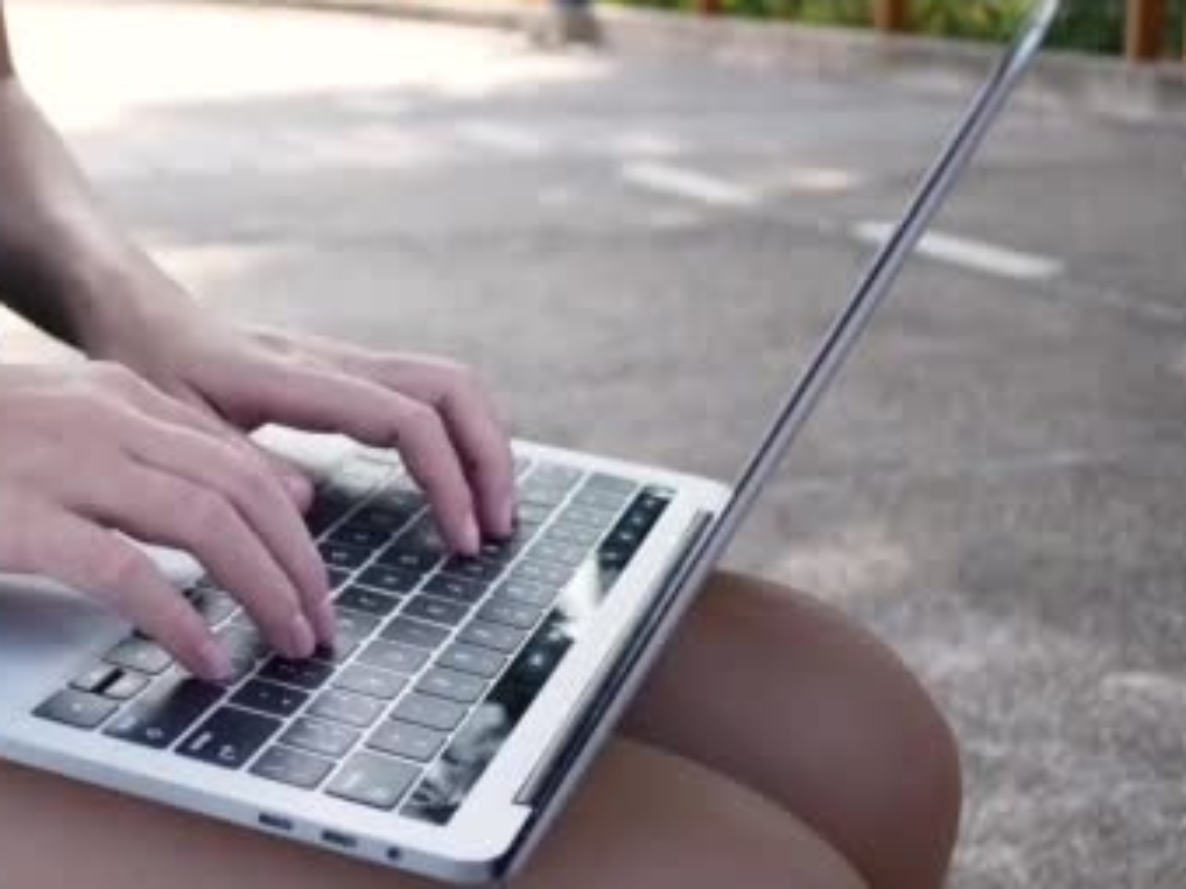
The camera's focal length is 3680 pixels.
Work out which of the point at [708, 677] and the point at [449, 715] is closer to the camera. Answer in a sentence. In this photo, of the point at [708, 677] and the point at [449, 715], the one closer to the camera is the point at [449, 715].
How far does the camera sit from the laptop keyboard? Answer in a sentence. Relative to the camera, the laptop keyboard sits at a depth of 1195 millimeters.
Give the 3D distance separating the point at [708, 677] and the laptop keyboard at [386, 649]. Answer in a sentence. The vector from the point at [708, 677] to the laptop keyboard at [386, 649] has a length of 203 millimeters.
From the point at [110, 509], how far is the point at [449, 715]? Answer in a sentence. The straight-line distance between the point at [110, 509] and the point at [449, 715] is 123 millimeters.
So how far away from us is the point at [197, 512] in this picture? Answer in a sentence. The photo places the point at [197, 512] at a depth of 1134 millimeters.
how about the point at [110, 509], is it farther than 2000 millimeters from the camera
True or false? false
